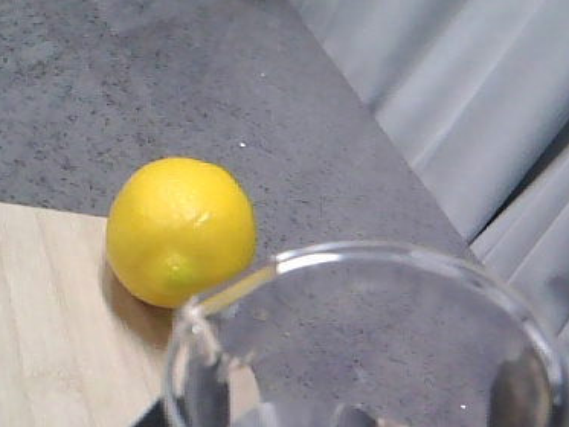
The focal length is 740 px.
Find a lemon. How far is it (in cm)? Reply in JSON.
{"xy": [182, 232], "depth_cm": 30.8}
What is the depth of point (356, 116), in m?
0.739
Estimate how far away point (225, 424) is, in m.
0.110
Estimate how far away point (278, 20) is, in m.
0.815
